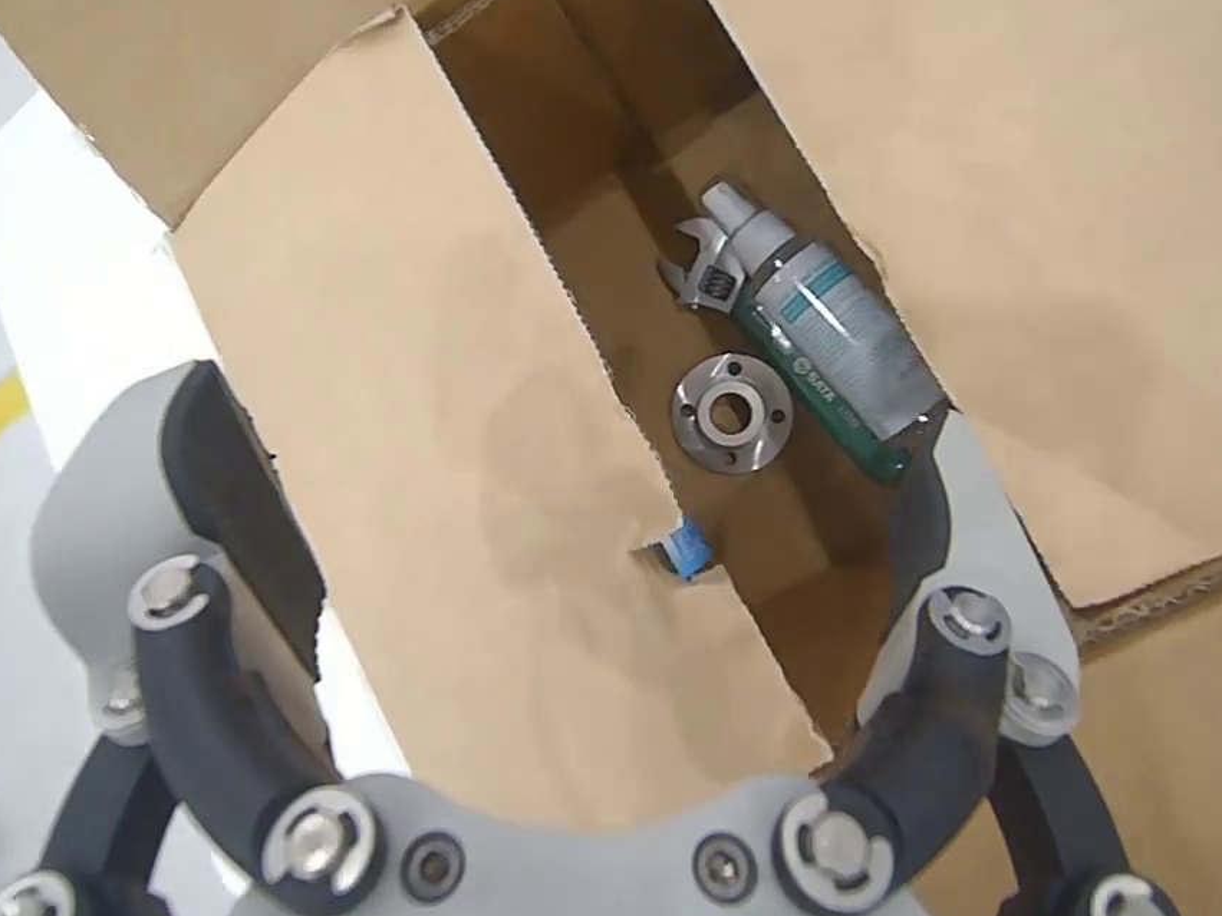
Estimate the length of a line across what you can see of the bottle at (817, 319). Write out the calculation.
Real span ≈ 4.8 cm
Endpoints: (769, 361), (862, 282)
Span in pixels = sqrt((862 - 769)^2 + (361 - 282)^2) = 122 px
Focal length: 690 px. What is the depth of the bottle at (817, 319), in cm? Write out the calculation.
Distance from the camera = focal length * real span / span in pixels = 690 * 4.8 / 122 = 27.1 cm
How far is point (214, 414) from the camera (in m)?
0.101
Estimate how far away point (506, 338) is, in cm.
18.0
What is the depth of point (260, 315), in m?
0.209
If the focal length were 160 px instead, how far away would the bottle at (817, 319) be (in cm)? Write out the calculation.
Distance from the camera = focal length * real span / span in pixels = 160 * 4.8 / 122 = 6.3 cm
